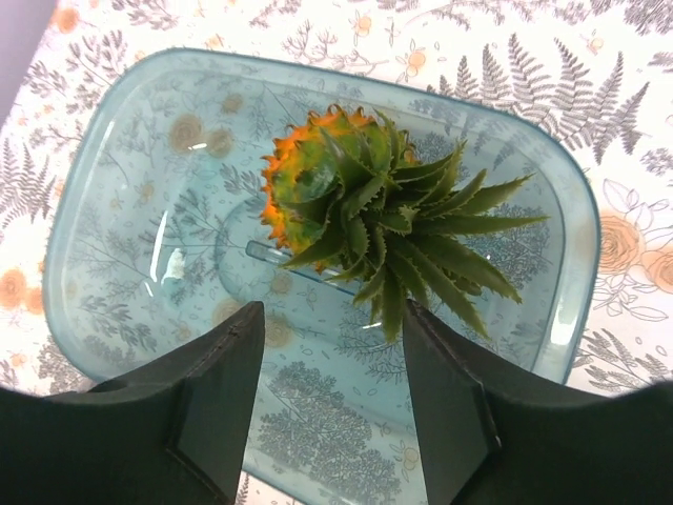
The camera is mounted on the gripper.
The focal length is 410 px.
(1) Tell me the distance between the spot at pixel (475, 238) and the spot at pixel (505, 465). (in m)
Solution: Approx. 0.254 m.
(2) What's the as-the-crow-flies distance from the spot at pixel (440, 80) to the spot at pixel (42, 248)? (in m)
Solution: Approx. 0.431 m.
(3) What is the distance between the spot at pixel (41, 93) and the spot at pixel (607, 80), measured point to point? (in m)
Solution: Approx. 0.550 m.
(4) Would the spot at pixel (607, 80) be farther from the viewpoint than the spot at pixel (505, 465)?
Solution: Yes.
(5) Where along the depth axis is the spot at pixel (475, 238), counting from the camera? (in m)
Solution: Approx. 0.300 m.
